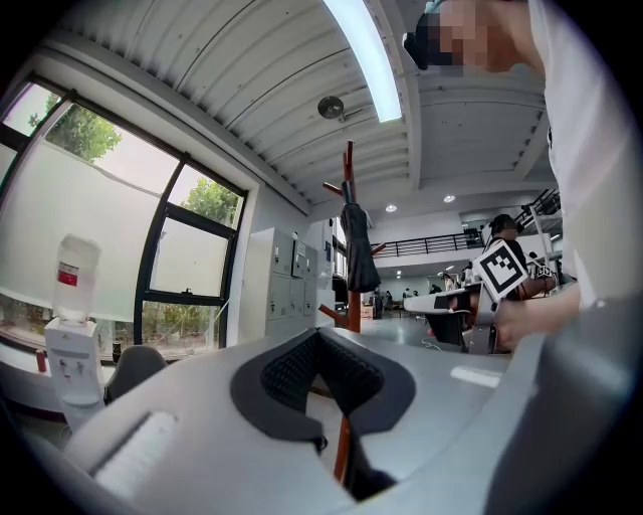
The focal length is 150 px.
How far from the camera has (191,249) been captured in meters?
1.338

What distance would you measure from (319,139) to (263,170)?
0.845 metres

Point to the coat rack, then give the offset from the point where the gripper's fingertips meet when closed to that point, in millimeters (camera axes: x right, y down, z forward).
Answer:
[350,162], offset (99, -375, 363)

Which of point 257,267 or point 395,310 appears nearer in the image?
point 257,267

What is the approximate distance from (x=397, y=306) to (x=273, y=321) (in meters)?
5.501

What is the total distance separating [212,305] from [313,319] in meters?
1.272

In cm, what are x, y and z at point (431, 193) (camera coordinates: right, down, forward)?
(171.0, -94.0, 191.4)

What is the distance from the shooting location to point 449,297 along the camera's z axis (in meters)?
0.169

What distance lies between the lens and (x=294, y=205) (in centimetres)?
262.5

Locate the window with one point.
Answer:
(191, 267)

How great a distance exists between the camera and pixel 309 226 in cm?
305.2

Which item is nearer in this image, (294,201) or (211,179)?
(211,179)

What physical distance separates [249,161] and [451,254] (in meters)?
7.948

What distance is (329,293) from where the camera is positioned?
101.13 inches

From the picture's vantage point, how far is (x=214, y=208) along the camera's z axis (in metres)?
1.632

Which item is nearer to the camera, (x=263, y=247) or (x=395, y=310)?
(x=263, y=247)

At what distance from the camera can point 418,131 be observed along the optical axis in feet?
3.688

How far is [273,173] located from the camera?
2019 mm

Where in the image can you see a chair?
(134, 370)

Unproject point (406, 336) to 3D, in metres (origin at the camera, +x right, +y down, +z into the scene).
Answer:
(1.942, 1.819, 2.881)
